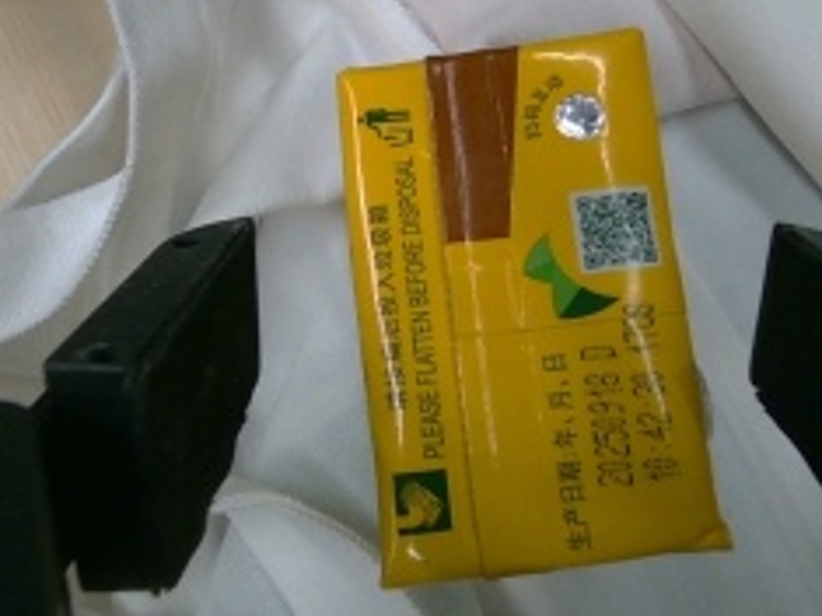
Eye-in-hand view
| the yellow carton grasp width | 3.8 cm |
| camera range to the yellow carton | 8.8 cm |
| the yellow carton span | 6.1 cm |
